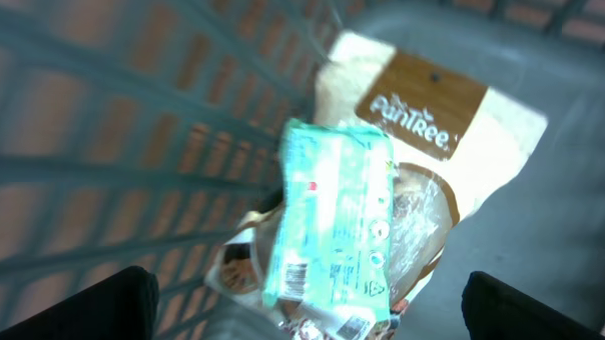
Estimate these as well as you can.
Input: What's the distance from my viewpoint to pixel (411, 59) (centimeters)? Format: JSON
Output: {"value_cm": 23.3}
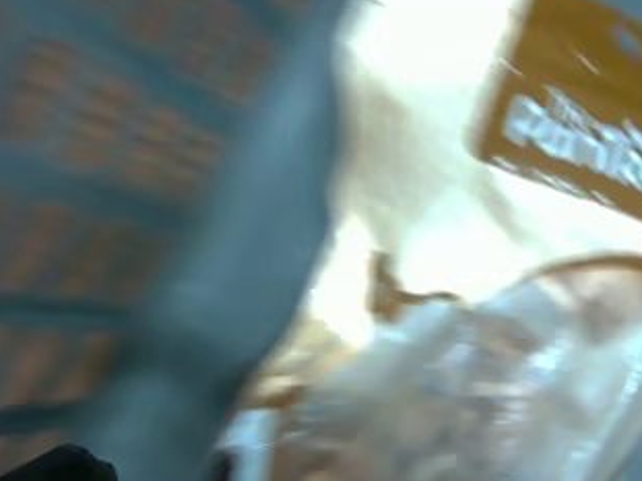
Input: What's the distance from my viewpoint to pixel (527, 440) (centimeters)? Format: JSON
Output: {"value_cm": 18.9}
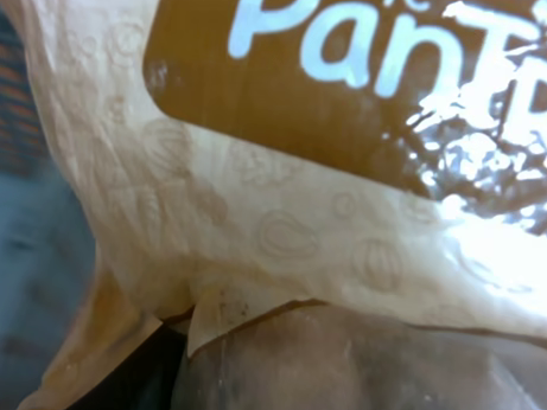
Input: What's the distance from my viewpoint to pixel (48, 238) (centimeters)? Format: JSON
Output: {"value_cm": 43.5}
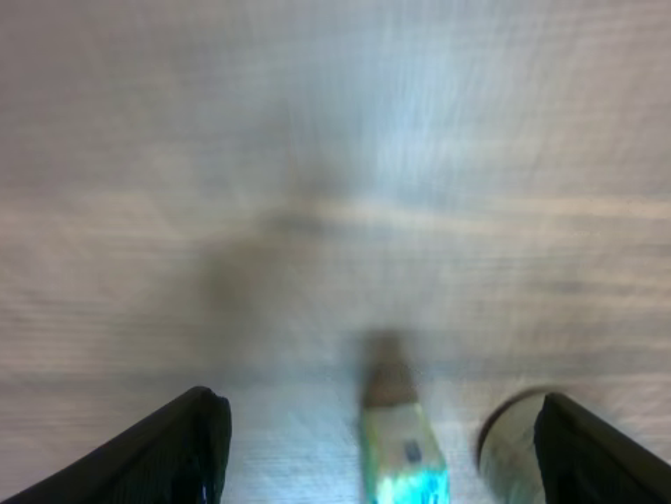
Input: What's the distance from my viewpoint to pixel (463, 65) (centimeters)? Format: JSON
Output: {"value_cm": 18.8}
